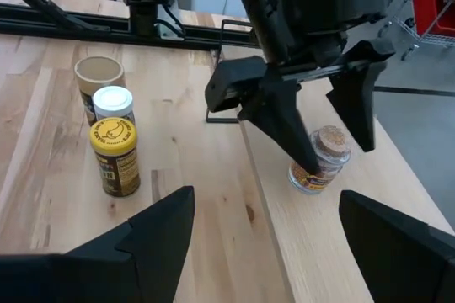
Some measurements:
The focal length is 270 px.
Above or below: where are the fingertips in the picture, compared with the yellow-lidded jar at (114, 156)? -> below
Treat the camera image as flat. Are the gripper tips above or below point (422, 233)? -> above
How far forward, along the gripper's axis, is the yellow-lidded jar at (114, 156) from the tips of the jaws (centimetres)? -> 18.3
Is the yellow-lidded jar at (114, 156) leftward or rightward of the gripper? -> left
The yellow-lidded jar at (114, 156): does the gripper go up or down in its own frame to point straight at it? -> down
